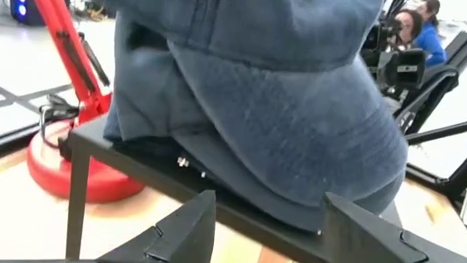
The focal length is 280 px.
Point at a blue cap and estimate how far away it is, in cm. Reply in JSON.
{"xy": [266, 104], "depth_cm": 14.7}
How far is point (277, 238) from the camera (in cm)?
16.3
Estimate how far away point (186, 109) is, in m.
0.154
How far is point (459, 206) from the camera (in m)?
0.655
